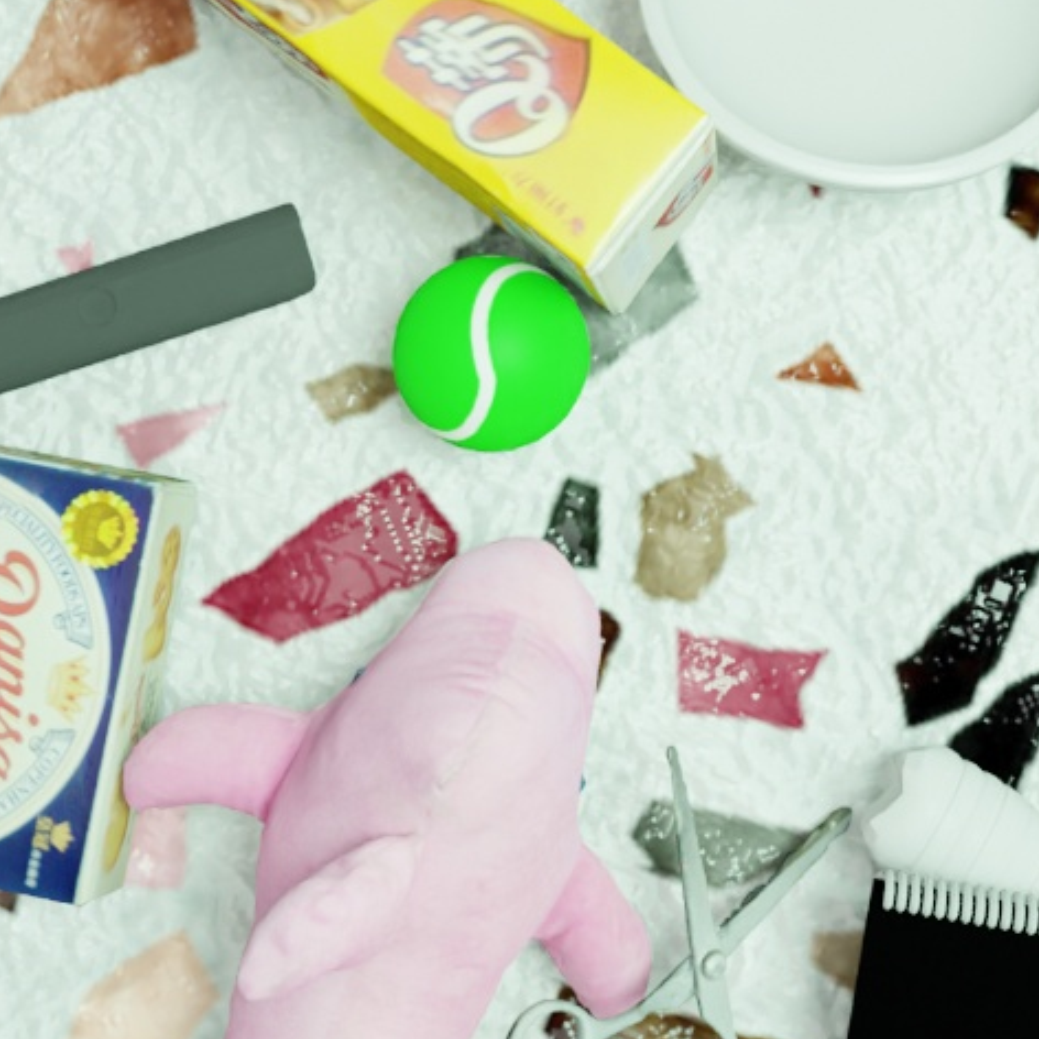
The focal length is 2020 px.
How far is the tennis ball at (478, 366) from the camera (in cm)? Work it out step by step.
Endpoints: (391, 353), (592, 353)
True span ≈ 6.6 cm
Apparent span = 592 - 391 = 201 px
Distance from the camera = focal length × true span / apparent span = 2020 × 6.6 / 201 = 66.3 cm
